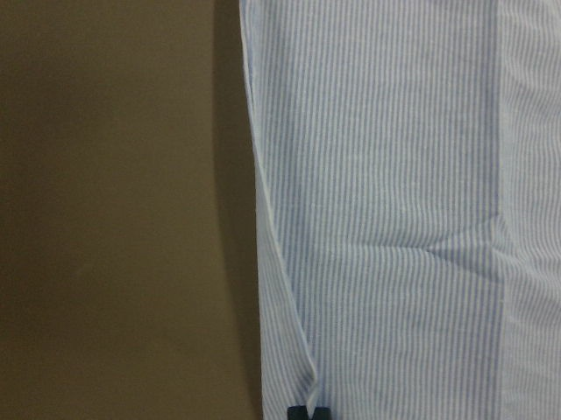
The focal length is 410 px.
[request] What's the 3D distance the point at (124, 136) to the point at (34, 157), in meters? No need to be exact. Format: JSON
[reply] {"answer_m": 0.04}
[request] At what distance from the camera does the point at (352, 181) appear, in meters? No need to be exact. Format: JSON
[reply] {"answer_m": 0.18}
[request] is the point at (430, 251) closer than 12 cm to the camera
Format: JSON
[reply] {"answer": false}
